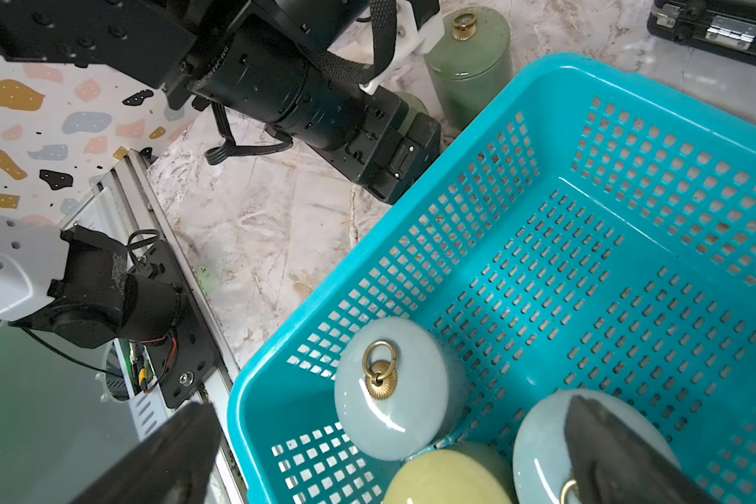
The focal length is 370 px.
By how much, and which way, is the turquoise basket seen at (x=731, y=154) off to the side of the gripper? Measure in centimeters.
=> Right by 19.7 centimetres.
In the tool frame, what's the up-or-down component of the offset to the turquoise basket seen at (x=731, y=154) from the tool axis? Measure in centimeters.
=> Up by 1.7 centimetres.
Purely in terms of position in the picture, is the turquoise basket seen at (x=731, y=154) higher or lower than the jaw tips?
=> Higher.
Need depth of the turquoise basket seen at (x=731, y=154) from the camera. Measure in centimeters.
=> 21.7 centimetres.
